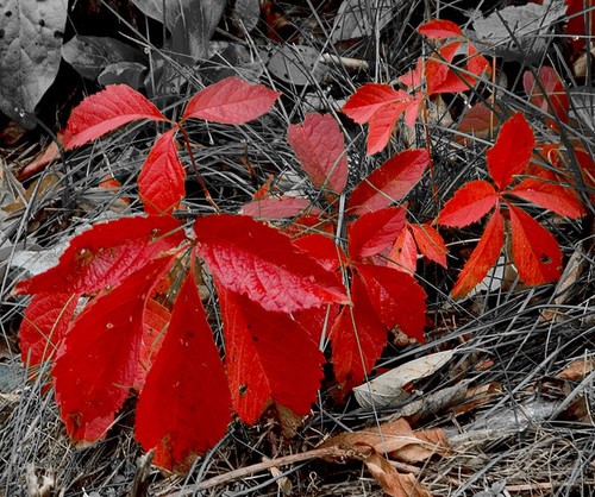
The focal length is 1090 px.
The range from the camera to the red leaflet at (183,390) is 51 cm.
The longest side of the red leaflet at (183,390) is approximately 9 cm.
